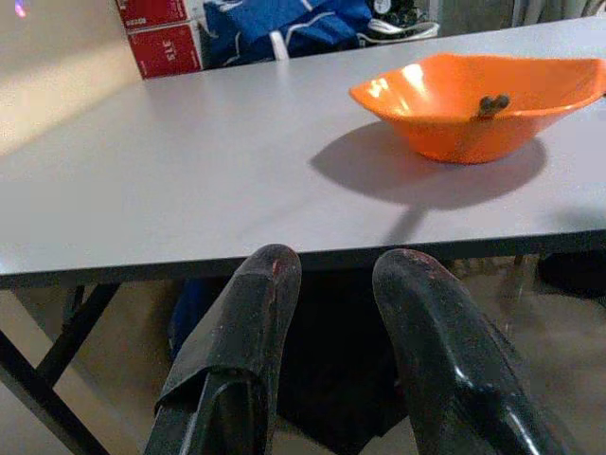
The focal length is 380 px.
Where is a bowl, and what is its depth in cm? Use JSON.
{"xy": [442, 100], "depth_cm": 40.0}
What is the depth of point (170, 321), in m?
0.904
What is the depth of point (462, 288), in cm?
7.4
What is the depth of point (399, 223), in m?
0.269
